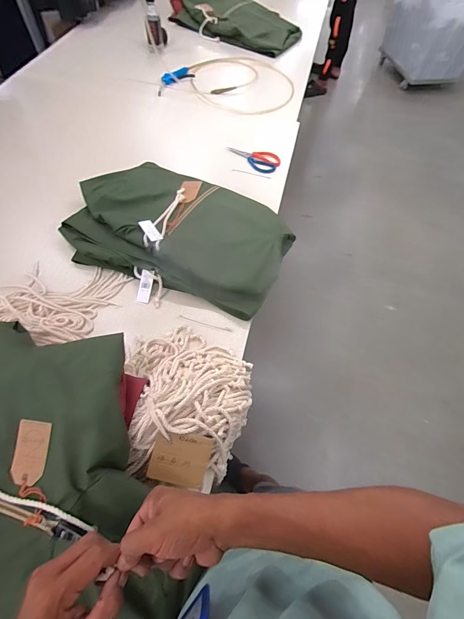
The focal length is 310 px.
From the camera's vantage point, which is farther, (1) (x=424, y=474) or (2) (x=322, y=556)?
(1) (x=424, y=474)

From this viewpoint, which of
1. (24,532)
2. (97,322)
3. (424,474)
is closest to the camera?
(24,532)

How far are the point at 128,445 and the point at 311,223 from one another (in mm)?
1800

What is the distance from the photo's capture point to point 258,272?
0.781 meters

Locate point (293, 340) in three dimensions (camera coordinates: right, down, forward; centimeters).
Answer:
(32.2, 16.3, 165.1)

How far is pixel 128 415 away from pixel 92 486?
11.5 cm

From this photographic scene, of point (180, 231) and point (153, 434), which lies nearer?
point (153, 434)

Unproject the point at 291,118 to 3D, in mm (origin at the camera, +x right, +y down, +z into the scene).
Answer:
(232, -746, 1227)

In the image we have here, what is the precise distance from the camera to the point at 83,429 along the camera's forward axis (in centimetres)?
51.0

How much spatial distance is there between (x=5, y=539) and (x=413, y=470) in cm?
145.1

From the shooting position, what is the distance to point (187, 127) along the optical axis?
4.155ft

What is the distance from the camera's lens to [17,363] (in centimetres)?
56.5

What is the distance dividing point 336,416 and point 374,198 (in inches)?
67.47

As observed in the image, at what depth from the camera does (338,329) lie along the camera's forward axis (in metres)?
1.691

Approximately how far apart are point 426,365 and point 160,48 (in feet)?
6.235

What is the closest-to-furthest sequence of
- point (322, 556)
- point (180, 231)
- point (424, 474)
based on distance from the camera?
point (322, 556) → point (180, 231) → point (424, 474)

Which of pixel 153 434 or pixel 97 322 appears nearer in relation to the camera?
pixel 153 434

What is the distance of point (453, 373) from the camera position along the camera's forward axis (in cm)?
147.1

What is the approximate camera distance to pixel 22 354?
57.1 cm

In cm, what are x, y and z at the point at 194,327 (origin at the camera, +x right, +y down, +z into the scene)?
(-8.9, 4.4, 75.1)

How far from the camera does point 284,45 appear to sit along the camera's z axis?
150.0cm

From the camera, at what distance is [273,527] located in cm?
29.6

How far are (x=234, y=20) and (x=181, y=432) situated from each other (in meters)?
1.822
